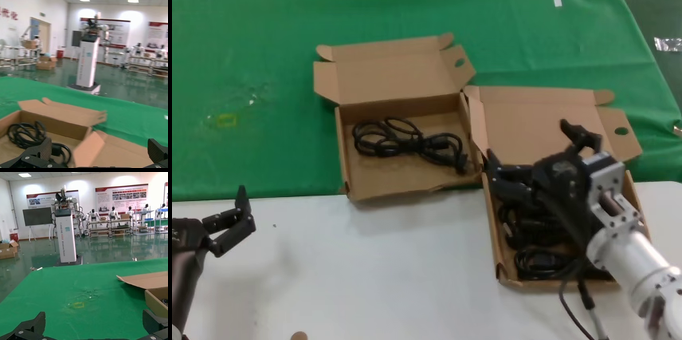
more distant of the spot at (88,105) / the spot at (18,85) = the spot at (18,85)
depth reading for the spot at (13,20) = 4.9 meters
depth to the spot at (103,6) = 6.3 meters
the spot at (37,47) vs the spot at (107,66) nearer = the spot at (37,47)
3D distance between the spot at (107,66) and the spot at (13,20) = 4.1 meters
